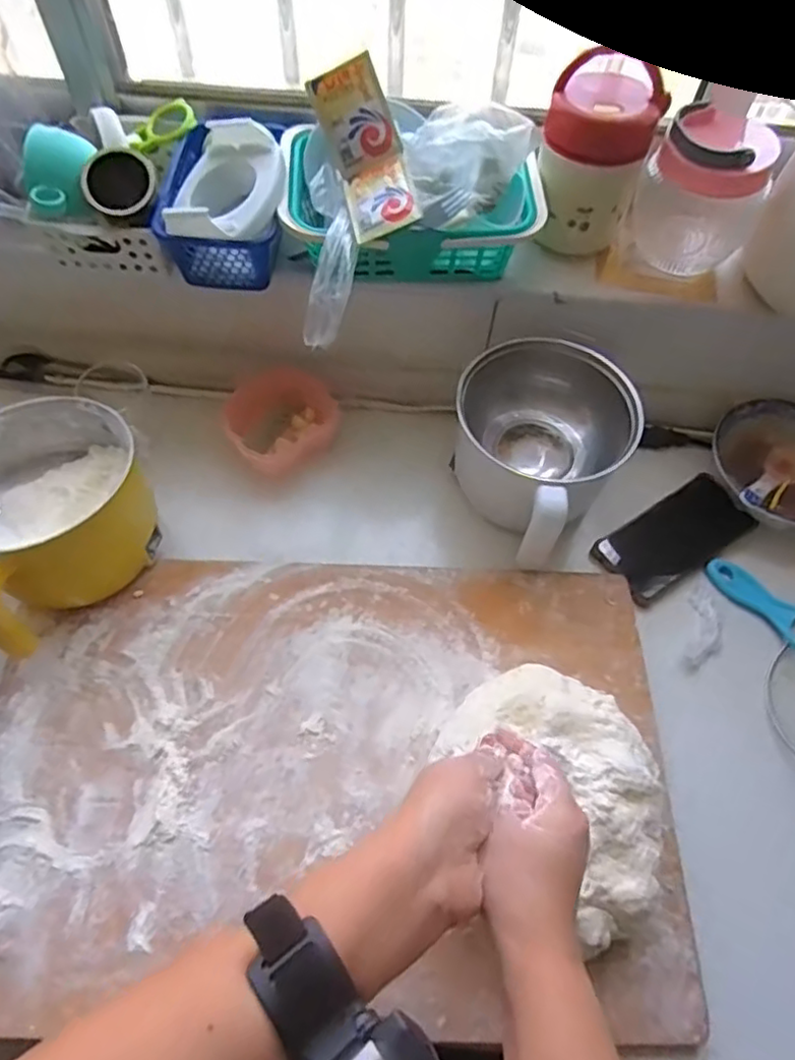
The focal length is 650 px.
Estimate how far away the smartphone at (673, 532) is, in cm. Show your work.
Edge pixels: (606, 571), (724, 488)
True size across the view ≈ 14.8 cm
Size in the image = √((724 − 606)² + (571 − 488)²) = 144 px
Distance from the camera = focal length × true size ÷ size in the image = 650 × 14.8 ÷ 144 = 66.8 cm
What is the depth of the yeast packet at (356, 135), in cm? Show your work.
Edge pixels: (338, 65), (392, 233)
True size across the view ≈ 14.7 cm
Size in the image = √((392 − 338)² + (233 − 65)²) = 176 px
Distance from the camera = focal length × true size ÷ size in the image = 650 × 14.7 ÷ 176 = 54.3 cm
